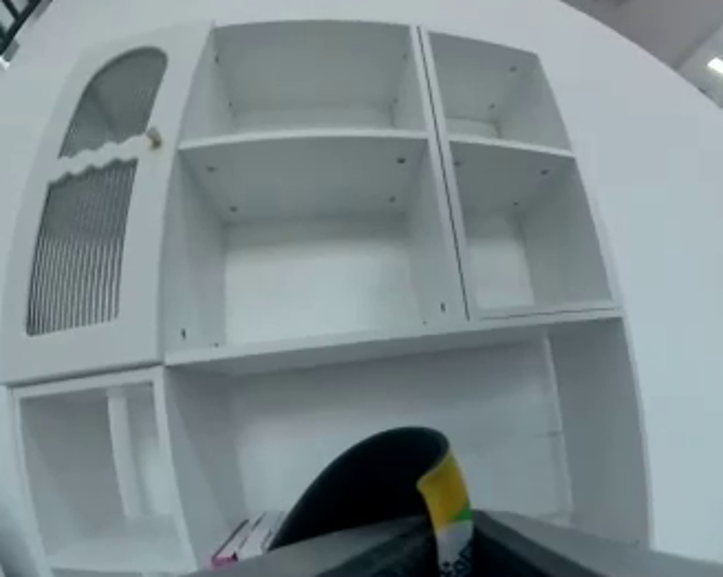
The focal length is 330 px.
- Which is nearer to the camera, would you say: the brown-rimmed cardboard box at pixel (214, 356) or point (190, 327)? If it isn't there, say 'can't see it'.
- can't see it
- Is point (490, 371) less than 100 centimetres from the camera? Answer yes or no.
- yes
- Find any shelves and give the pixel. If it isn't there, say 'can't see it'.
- (325, 241)
